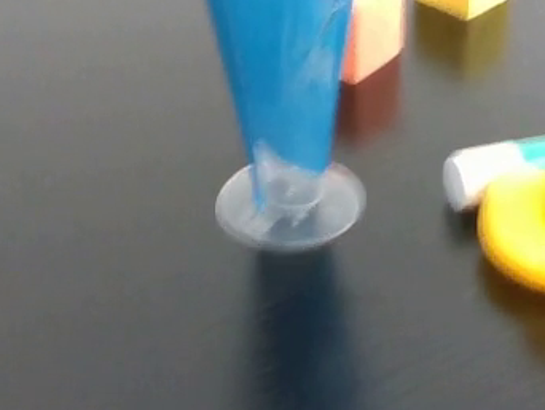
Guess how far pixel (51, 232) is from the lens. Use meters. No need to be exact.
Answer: I'd estimate 0.34 meters.
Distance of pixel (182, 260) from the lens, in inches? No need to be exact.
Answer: 13 inches from the camera.
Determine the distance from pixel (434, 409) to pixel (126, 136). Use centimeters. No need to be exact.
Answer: I'd say 18 centimeters.
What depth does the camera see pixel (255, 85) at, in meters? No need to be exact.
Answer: Its depth is about 0.30 meters.
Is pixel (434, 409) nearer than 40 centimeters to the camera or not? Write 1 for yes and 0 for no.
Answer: 1
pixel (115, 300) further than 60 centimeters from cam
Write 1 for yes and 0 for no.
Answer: 0
